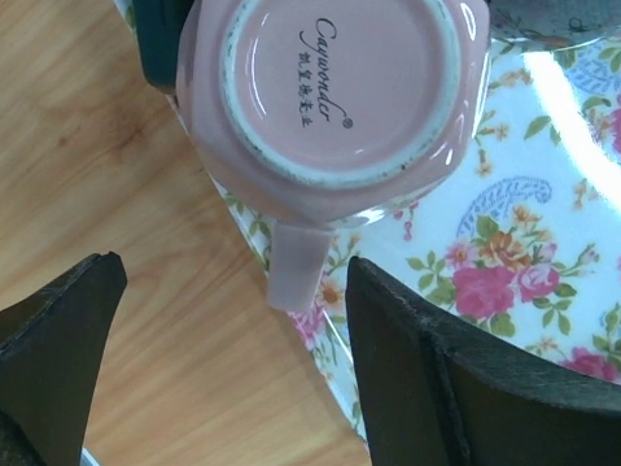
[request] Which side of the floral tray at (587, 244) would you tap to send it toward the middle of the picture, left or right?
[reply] Right
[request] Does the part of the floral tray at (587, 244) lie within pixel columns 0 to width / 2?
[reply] No
